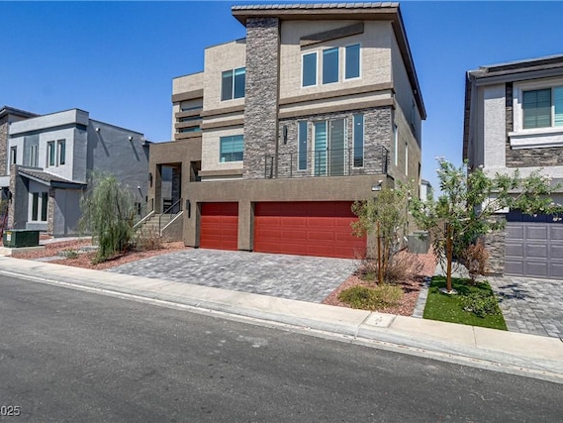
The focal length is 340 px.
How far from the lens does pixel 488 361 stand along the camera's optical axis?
581 centimetres

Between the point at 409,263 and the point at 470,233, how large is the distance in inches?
105

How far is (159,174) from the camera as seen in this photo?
23.8 meters

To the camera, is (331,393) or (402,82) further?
(402,82)

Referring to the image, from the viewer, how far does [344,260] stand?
1468cm

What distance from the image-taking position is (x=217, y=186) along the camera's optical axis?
18.1m

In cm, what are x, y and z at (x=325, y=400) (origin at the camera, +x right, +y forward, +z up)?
(56, 433, -243)

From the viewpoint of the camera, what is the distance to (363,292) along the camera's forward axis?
903 cm

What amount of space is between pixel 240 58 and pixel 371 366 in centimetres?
1847

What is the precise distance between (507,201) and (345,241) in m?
6.95

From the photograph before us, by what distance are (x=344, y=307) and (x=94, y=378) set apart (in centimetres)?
569

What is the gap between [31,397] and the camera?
4140 mm

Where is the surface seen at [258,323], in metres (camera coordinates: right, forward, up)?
(-0.51, 7.57, -2.51)

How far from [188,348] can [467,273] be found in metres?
10.3

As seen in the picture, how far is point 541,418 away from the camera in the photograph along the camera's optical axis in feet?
13.5

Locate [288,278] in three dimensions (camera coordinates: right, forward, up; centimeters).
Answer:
(24, 1153, -230)

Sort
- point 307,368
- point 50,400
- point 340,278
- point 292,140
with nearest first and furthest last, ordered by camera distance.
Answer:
1. point 50,400
2. point 307,368
3. point 340,278
4. point 292,140

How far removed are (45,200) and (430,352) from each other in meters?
28.9

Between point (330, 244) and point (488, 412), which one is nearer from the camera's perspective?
point (488, 412)

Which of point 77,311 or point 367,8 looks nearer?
point 77,311

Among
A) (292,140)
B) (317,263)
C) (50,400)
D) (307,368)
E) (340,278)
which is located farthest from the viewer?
(292,140)

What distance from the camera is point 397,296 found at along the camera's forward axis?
910cm

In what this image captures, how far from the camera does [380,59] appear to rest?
15.6 meters
